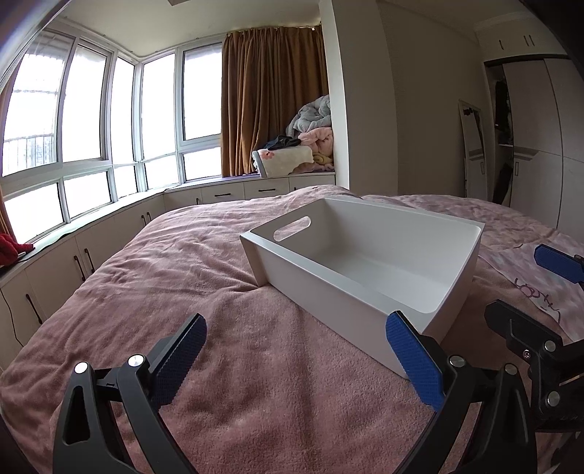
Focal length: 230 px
Input: what is distance of the point at x=417, y=265 to the camera
Output: 11.4 inches
Input: Report the depth value at the point at x=346, y=182.
Output: 57.8 inches
Input: What's the depth to the point at x=303, y=85?
Output: 71.7 inches
Input: From the camera, how far is the point at x=177, y=216?
Output: 28.9 inches
Input: Which is closer: the point at x=216, y=80, the point at x=444, y=241?
Output: The point at x=444, y=241
Input: Measure how far the point at x=114, y=314 and the point at x=303, y=85 are from each other.
Output: 94.8 inches
Input: From this vantage point, how far off is the point at x=114, y=314?
Output: 10.7 inches
Input: Estimate, in the real 3D scene, the distance from the point at x=346, y=182 to the point at x=216, y=80.
Output: 71.2 inches
